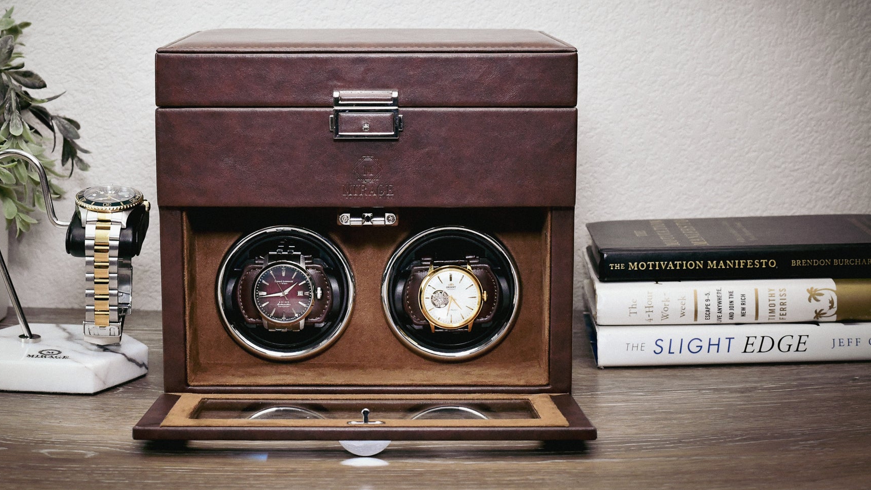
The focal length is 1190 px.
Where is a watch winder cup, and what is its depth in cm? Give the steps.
Pixel: (285, 292)
Edge pixels: (216, 280), (351, 305)
Span in the image = √((351 - 216)² + (305 - 280)²) = 137 px
Actual span ≈ 8.4 cm
Distance = focal length · actual span / span in the image = 1190 · 8.4 / 137 = 73.0 cm
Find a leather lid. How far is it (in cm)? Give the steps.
Pixel: (367, 67)
Edge pixels: (156, 67), (575, 67)
Span in the image = 575 - 156 = 419 px
Actual span ≈ 24.2 cm
Distance = focal length · actual span / span in the image = 1190 · 24.2 / 419 = 68.7 cm
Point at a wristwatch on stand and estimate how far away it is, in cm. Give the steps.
Pixel: (108, 255)
Edge pixels: (104, 344), (110, 185)
Span in the image = √((110 - 104)² + (344 - 185)²) = 159 px
Actual span ≈ 9.6 cm
Distance = focal length · actual span / span in the image = 1190 · 9.6 / 159 = 71.8 cm
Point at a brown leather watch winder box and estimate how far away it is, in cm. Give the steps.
Pixel: (367, 235)
Edge pixels: (161, 227), (569, 243)
Span in the image = √((569 - 161)² + (243 - 227)²) = 408 px
Actual span ≈ 23.9 cm
Distance = focal length · actual span / span in the image = 1190 · 23.9 / 408 = 69.7 cm
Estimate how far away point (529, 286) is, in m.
0.730
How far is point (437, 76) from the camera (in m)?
0.685
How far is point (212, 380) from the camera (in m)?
0.718
